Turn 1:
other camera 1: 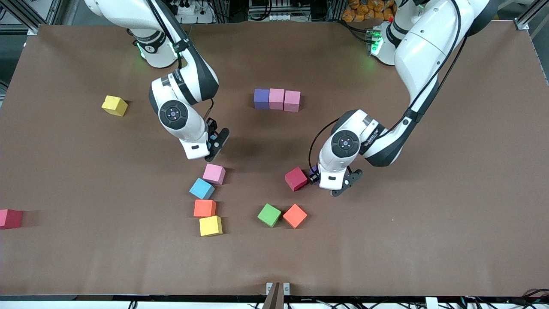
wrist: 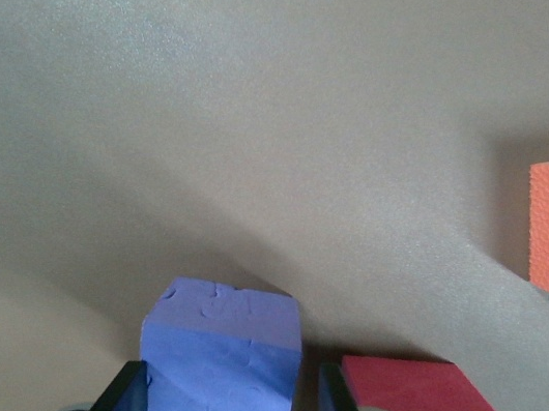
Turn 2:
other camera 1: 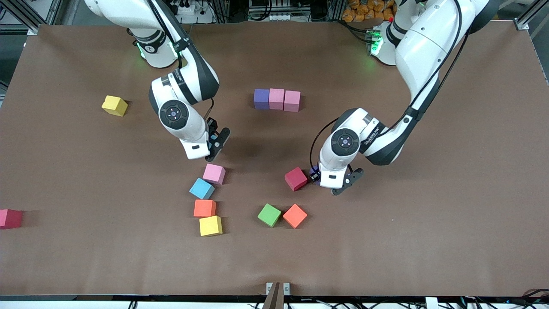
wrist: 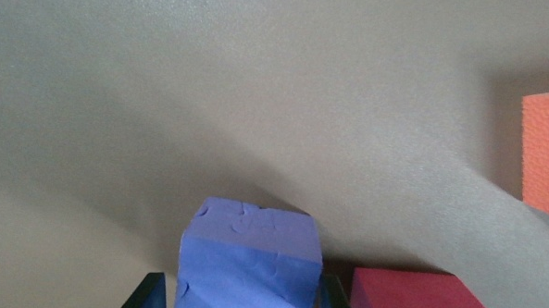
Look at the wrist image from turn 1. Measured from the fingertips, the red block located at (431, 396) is 8.8 centimetres away.
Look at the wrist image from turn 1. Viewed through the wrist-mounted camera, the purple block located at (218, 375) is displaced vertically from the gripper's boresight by 1.2 centimetres up.
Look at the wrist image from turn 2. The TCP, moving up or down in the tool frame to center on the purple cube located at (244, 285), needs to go 1.2 centimetres up.
